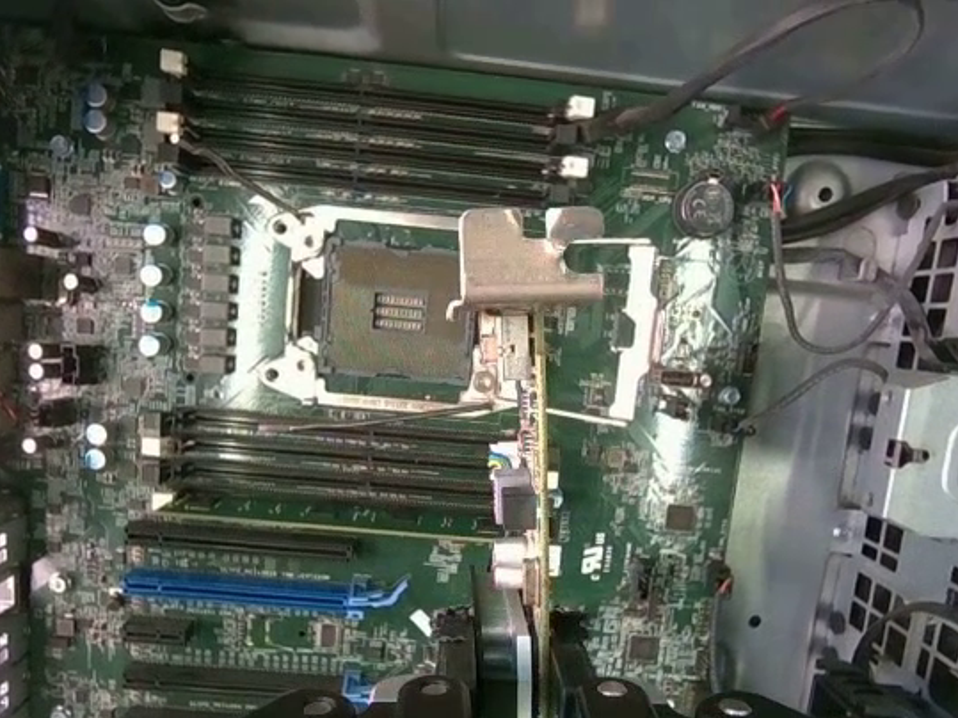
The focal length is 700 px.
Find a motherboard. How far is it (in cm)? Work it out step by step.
Location: (381, 352)
Opposite edges: (23, 415), (735, 475)
Apparent size = √((735 − 23)² + (475 − 415)²) = 715 px
Real size ≈ 27.8 cm
Distance from the camera = focal length × real size / apparent size = 700 × 27.8 / 715 = 27.2 cm
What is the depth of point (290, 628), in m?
0.29
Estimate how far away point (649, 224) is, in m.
0.27
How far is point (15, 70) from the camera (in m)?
0.25
